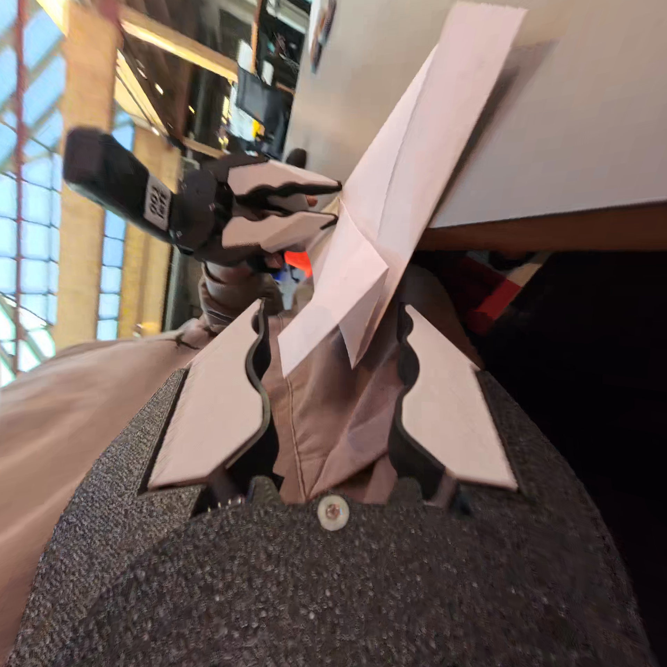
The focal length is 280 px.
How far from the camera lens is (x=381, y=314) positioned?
0.137 metres

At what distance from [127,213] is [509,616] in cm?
28.8

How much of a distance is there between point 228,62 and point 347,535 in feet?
21.214

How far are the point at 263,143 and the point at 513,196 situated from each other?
510.1cm

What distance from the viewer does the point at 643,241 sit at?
6.3cm

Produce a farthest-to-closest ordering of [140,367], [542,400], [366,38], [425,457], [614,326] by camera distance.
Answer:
[140,367], [366,38], [542,400], [614,326], [425,457]

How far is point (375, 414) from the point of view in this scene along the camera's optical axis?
143 mm

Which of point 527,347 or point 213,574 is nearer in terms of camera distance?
point 213,574

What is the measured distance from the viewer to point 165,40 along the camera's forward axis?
4094mm

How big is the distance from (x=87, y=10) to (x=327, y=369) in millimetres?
6489

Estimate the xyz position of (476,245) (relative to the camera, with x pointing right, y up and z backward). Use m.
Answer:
(0.053, 0.033, -0.103)

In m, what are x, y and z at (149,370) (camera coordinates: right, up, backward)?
(-0.181, -0.036, -0.274)

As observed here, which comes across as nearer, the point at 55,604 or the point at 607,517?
the point at 55,604

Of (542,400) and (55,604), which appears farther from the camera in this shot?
(542,400)

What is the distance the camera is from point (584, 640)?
0.127ft

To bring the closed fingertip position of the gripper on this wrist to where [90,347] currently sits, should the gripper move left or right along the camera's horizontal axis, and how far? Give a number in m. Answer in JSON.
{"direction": "left", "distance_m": 0.294}

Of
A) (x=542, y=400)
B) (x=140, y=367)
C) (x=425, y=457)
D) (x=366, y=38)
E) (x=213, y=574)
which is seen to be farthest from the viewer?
(x=140, y=367)

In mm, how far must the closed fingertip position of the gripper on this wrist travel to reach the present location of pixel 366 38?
229

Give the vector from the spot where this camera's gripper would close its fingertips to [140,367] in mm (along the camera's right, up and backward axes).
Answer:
(-188, -48, -120)

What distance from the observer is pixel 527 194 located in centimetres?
7.1

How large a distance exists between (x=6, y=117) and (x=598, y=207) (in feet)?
22.694

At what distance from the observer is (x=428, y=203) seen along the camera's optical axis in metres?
0.106

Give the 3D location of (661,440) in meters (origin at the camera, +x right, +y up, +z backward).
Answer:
(0.100, -0.032, -0.085)

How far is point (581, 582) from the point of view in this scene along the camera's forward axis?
1.84 inches

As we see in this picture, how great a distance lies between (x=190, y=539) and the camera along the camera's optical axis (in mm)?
48

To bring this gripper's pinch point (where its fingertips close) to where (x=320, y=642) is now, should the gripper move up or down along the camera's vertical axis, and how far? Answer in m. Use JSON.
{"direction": "down", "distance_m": 0.057}
